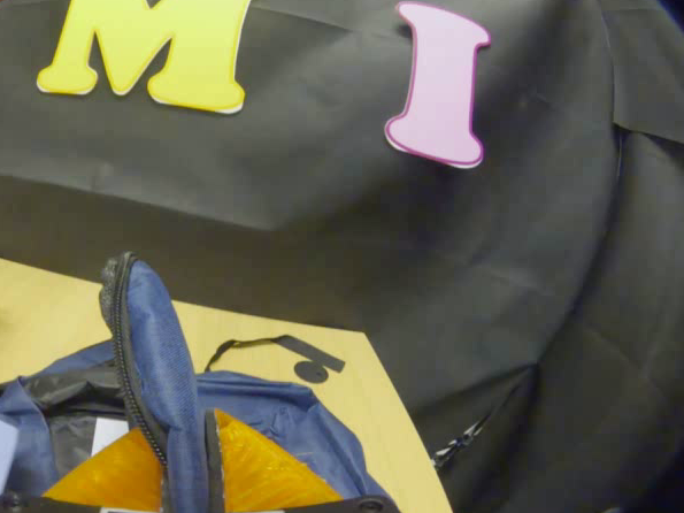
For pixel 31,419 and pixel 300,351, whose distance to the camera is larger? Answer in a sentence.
That's pixel 300,351.

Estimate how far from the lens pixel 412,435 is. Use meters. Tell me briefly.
Looks like 0.494 meters.

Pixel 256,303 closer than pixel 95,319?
no

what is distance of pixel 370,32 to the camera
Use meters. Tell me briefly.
About 0.482 meters from the camera.

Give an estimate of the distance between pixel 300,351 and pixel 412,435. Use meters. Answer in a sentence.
That's roughly 0.249 meters.

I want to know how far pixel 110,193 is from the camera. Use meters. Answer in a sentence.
It's 0.471 meters away.

